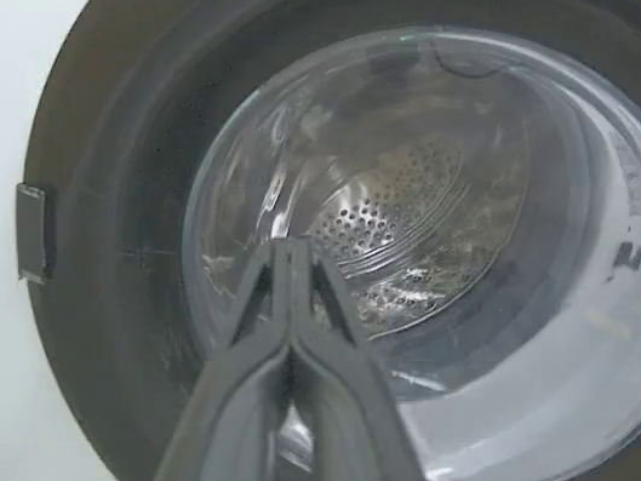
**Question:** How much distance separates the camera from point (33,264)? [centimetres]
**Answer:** 36.3 centimetres.

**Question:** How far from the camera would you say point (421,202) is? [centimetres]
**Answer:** 47.9 centimetres.

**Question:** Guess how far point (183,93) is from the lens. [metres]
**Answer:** 0.359 metres.

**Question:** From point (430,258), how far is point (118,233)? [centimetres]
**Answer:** 25.3 centimetres.

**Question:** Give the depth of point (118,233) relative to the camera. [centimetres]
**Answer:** 38.0 centimetres.

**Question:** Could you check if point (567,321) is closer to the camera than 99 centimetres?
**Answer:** Yes.

